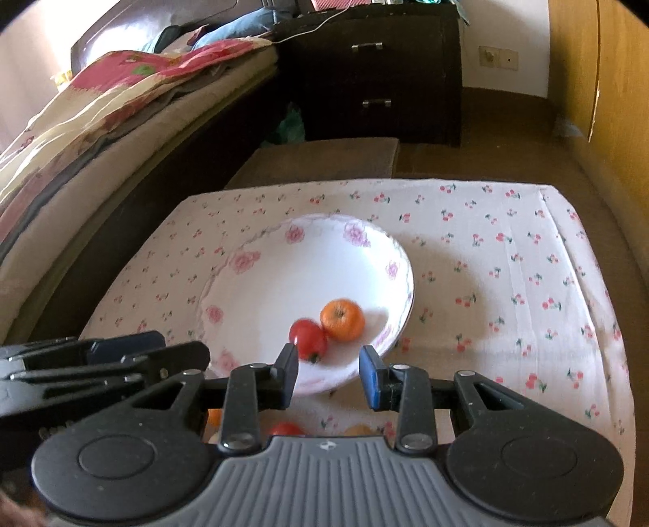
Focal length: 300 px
(1) The spot at (197, 486) or the spot at (193, 70): which one is nearer the camera?
Options: the spot at (197, 486) | the spot at (193, 70)
Solution: the spot at (197, 486)
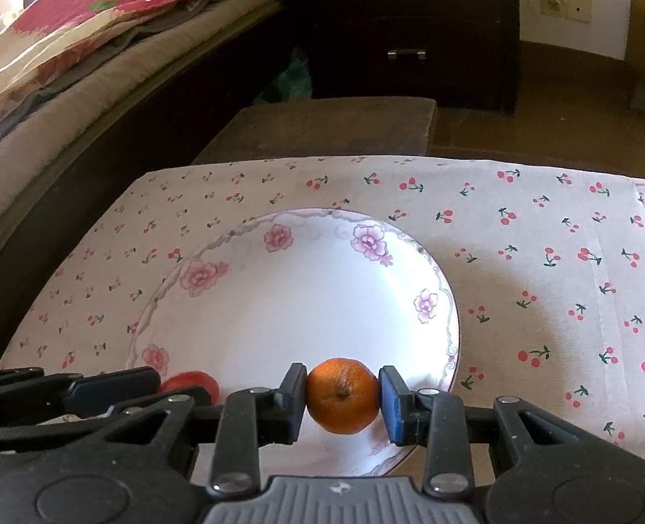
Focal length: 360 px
(2) The spot at (432, 38) or the spot at (603, 410): which one is nearer the camera?
Options: the spot at (432, 38) | the spot at (603, 410)
Solution: the spot at (603, 410)
